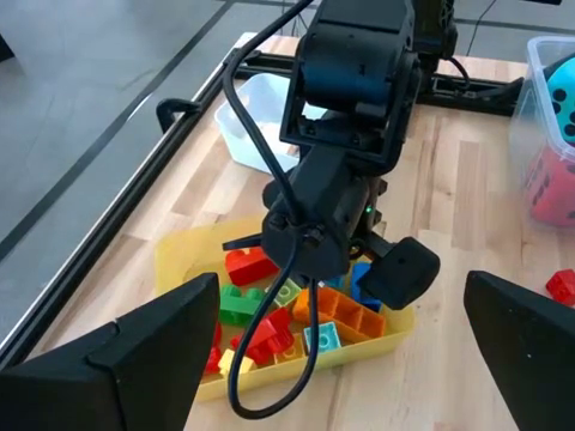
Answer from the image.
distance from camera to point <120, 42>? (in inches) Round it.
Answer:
111 inches
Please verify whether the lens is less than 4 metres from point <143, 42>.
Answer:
Yes
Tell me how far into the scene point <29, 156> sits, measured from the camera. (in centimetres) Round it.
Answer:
212 centimetres
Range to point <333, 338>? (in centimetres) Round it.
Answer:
39 centimetres
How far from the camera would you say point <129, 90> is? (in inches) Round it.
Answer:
96 inches
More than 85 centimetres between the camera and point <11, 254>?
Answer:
Yes
